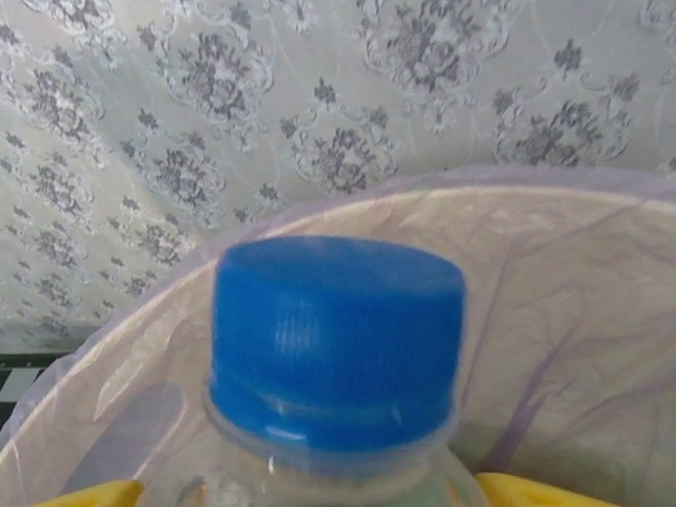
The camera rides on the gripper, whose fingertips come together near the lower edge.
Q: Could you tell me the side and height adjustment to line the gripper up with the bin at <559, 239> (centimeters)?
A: right 7.8 cm, up 2.5 cm
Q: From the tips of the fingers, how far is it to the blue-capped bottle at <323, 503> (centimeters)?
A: roughly 3.0 cm
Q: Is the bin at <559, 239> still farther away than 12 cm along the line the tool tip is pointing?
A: no
